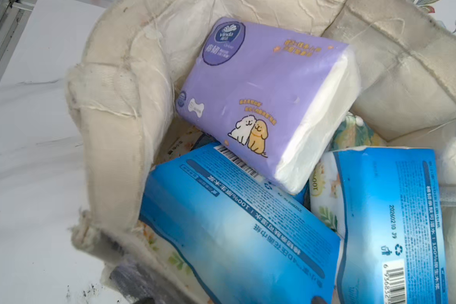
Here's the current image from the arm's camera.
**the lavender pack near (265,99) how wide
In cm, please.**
11.9 cm

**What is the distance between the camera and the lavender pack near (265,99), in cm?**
17.8 cm

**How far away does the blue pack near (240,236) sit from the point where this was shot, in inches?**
6.0 in

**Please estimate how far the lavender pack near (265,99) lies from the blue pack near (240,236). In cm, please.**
8.7 cm

